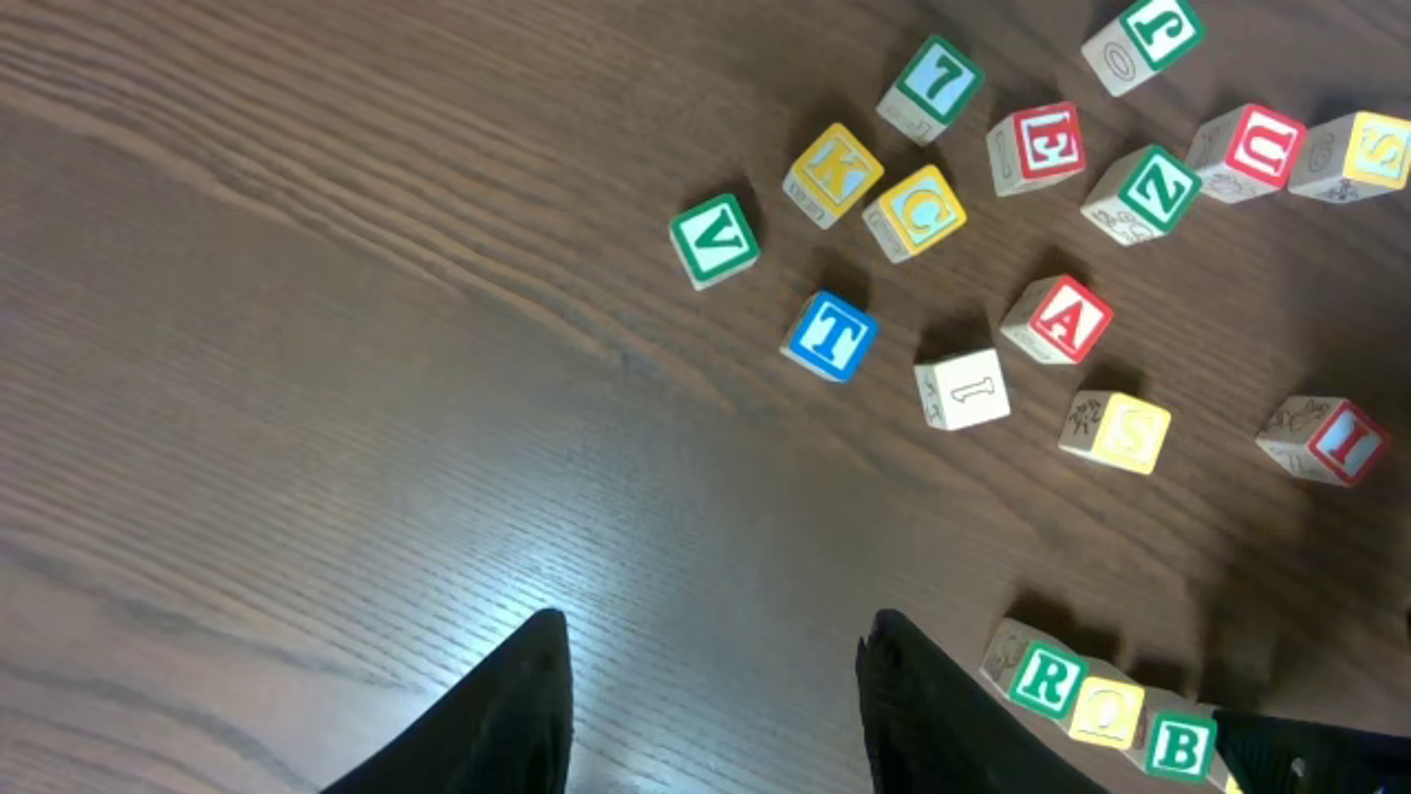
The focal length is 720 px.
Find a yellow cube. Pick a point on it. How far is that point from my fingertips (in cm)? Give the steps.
Where the fingertips would meet: at (703, 652), depth ≈ 9.5 cm
Yellow cube: at (913, 217), depth ≈ 30.8 cm
Ahead = object depth − fingertip depth = 30.8 − 9.5 = 21.3 cm
Right of the fingertips ≈ 8.8 cm
Down from the fingertips ≈ -11.2 cm
Straight-line distance = √(ahead² + right² + down²) = √(21.3² + 8.8² + (-11.2)²) = 25.6 cm
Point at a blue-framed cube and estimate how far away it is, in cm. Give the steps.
Position in the image: (834, 329)
Edges: (799, 319), (864, 356)
Apparent span = √((864 − 799)² + (356 − 319)²) = 75 px
Physical span ≈ 3.2 cm
Depth = focal length × physical span / apparent span = 720 × 3.2 / 75 = 30.7 cm
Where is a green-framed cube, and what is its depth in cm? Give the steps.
Position in the image: (713, 234)
Edges: (679, 258), (748, 224)
Apparent span = √((748 − 679)² + (258 − 224)²) = 77 px
Physical span ≈ 3.3 cm
Depth = focal length × physical span / apparent span = 720 × 3.3 / 77 = 30.9 cm
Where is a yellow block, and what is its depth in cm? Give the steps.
Position in the image: (1129, 442)
Edges: (1121, 465), (1142, 403)
Apparent span = √((1142 − 1121)² + (465 − 403)²) = 65 px
Physical span ≈ 2.9 cm
Depth = focal length × physical span / apparent span = 720 × 2.9 / 65 = 32.1 cm
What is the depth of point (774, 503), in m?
0.342
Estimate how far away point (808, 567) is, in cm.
34.4
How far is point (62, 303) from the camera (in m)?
0.324
